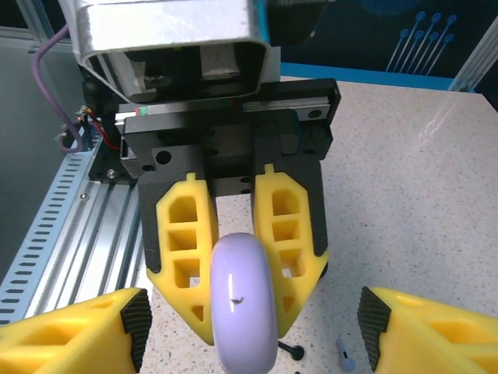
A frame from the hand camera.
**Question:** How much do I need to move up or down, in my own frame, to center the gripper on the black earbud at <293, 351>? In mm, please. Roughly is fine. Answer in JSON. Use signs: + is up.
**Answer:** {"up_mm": -232}

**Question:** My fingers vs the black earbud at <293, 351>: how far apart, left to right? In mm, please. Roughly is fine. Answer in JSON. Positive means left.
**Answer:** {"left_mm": -46}

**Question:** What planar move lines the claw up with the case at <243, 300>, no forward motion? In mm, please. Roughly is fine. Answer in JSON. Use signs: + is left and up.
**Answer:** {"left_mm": 3, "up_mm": 2}

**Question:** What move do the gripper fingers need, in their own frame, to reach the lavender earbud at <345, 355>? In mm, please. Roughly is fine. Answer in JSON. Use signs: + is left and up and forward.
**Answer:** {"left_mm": -102, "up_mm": -236, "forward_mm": 148}

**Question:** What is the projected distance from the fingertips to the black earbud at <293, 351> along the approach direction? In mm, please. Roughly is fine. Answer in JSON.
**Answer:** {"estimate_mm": 152}

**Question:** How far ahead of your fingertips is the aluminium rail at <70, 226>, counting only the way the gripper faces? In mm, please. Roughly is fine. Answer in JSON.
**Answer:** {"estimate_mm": 272}

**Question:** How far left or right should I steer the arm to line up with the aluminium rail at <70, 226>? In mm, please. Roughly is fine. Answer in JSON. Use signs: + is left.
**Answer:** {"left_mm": 243}

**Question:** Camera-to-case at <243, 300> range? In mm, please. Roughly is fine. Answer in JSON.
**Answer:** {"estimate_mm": 92}

